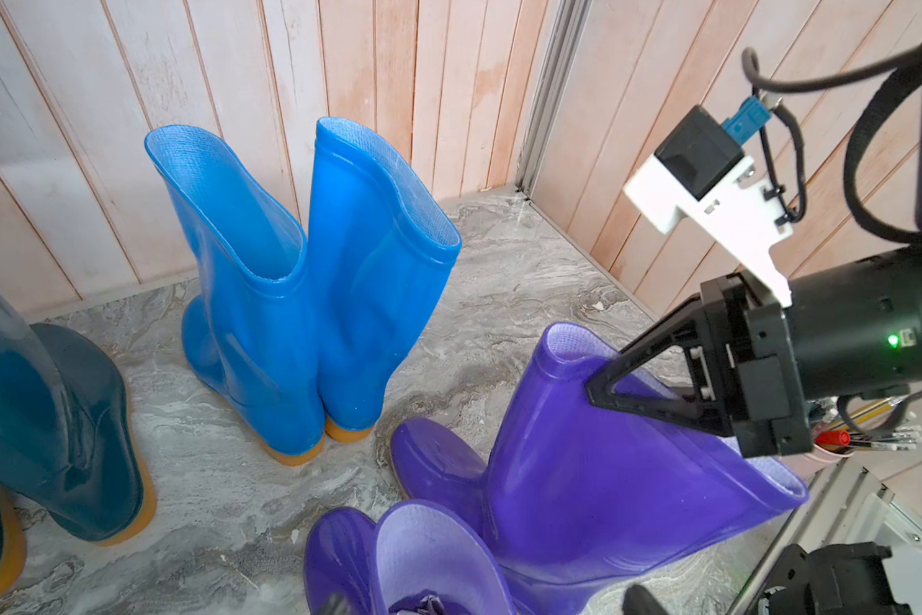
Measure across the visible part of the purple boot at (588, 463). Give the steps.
Real span ≈ 14.4 cm
Edge pixels: (526, 369), (657, 567)
Span in the image = √((657 - 526)² + (567 - 369)²) = 237 px
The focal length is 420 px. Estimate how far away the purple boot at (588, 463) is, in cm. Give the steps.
Distance from the camera = focal length × real span / span in the image = 420 × 14.4 / 237 = 25.5 cm
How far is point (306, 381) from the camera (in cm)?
34.8
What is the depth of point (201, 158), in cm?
28.3
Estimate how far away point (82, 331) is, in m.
0.48
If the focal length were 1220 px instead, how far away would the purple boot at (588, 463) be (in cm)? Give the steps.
Distance from the camera = focal length × real span / span in the image = 1220 × 14.4 / 237 = 74.1 cm
